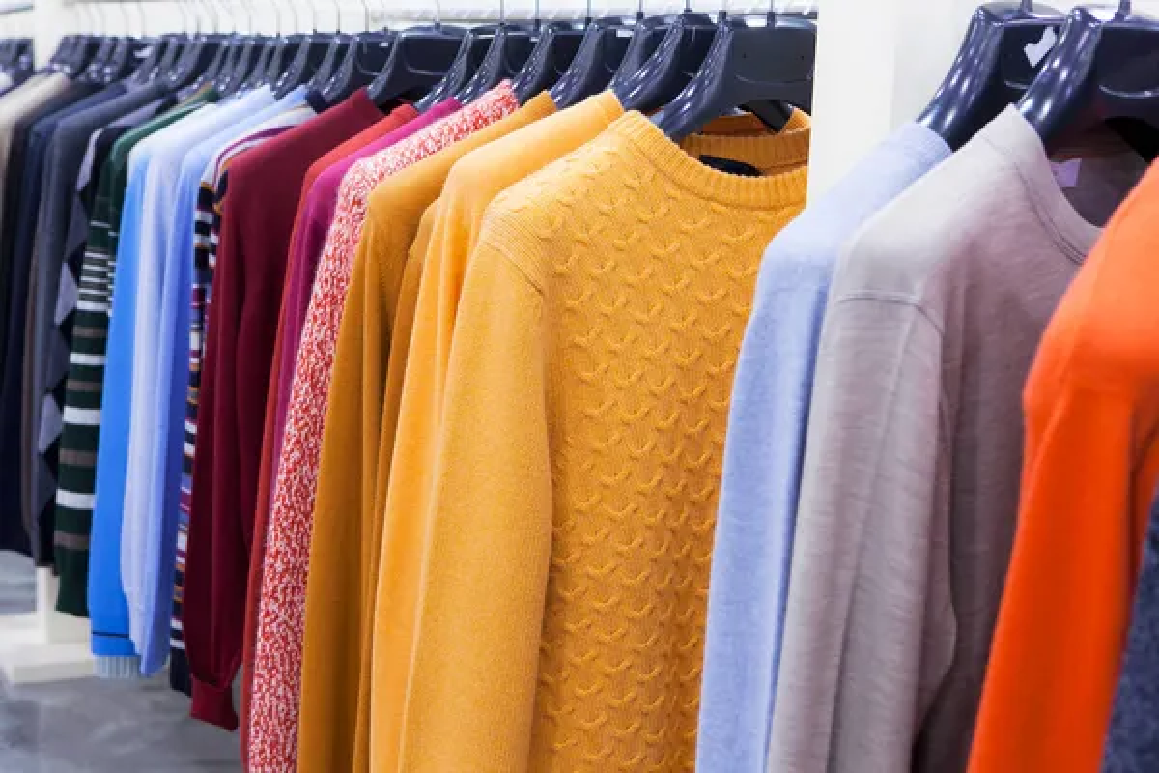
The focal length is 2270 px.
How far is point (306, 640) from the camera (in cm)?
215.9
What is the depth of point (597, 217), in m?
1.883
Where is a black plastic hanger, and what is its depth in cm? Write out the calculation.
Location: (748, 74)
Endpoints: (657, 124), (816, 37)
Apparent size = sqrt((816 - 657)^2 + (124 - 37)^2) = 181 px
Real size: about 15.9 cm
Depth = focal length * real size / apparent size = 2270 * 15.9 / 181 = 199.4 cm
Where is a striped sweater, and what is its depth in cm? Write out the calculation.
Location: (93, 370)
Endpoints: (58, 609), (128, 134)
Apparent size = sqrt((128 - 58)^2 + (609 - 134)^2) = 480 px
Real size: about 59.3 cm
Depth = focal length * real size / apparent size = 2270 * 59.3 / 480 = 280.4 cm
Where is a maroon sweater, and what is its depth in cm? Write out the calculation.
Location: (240, 391)
Endpoints: (194, 715), (292, 130)
Apparent size = sqrt((292 - 194)^2 + (715 - 130)^2) = 593 px
Real size: about 64.0 cm
Depth = focal length * real size / apparent size = 2270 * 64.0 / 593 = 245.0 cm
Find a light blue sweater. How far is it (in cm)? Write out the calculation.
Location: (180, 368)
Endpoints: (145, 669), (226, 107)
Apparent size = sqrt((226 - 145)^2 + (669 - 107)^2) = 568 px
Real size: about 65.0 cm
Depth = focal length * real size / apparent size = 2270 * 65.0 / 568 = 259.8 cm
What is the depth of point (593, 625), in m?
1.926
